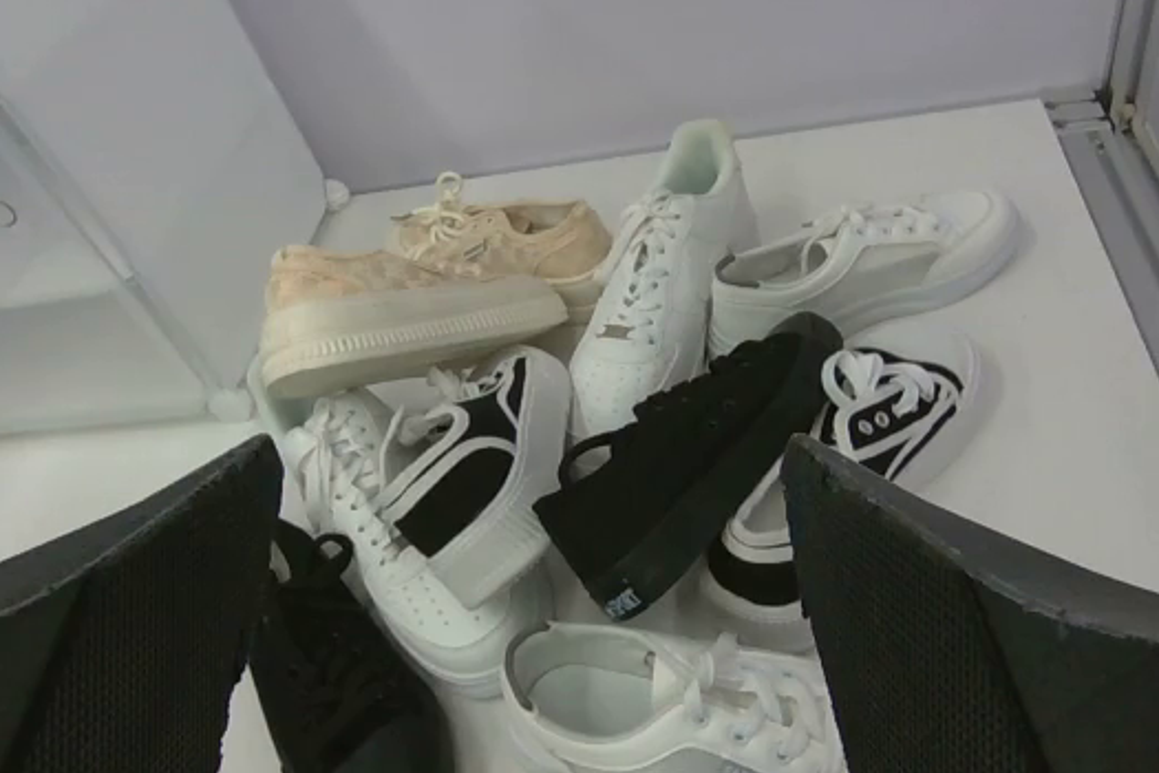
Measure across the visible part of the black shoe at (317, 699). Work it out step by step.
True size ~ 8.2 cm
Edges: (268, 724), (398, 659)
Size in pixels = sqrt((398 - 268)**2 + (724 - 659)**2) = 145 px
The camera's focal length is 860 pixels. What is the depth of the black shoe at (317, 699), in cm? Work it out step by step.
Depth = focal length * true size / size in pixels = 860 * 8.2 / 145 = 48.6 cm
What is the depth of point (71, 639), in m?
0.08
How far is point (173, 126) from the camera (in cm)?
69.7
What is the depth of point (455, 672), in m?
0.48
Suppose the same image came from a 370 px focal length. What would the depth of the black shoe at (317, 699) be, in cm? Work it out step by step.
Depth = focal length * true size / size in pixels = 370 * 8.2 / 145 = 20.9 cm
